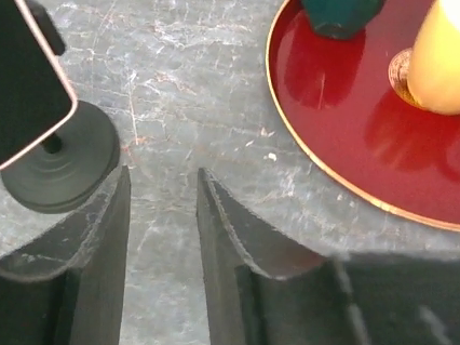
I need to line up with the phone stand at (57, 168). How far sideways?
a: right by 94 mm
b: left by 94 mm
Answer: b: left by 94 mm
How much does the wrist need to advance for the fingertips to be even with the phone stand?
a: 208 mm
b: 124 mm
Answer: b: 124 mm
